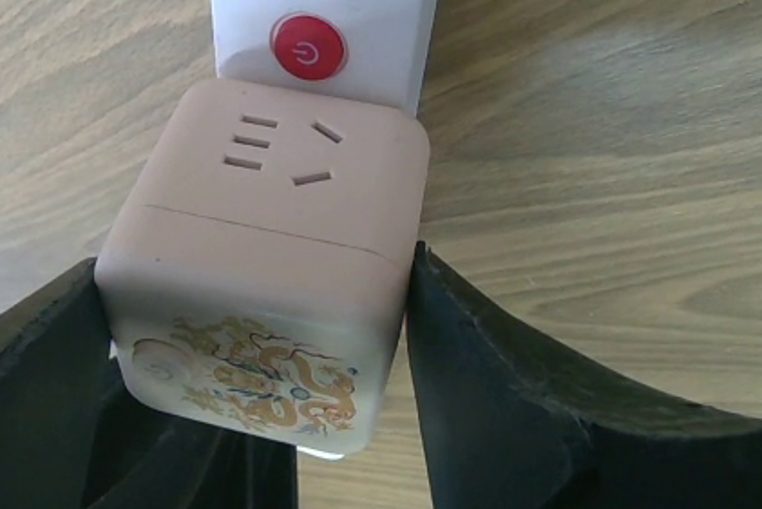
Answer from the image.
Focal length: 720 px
Does dragging the beige cube adapter rightward take it away from the middle of the image?
no
With sorted(objs, key=lambda o: -o.x), would the beige cube adapter appear before or after a detection at the image's centre column?
after
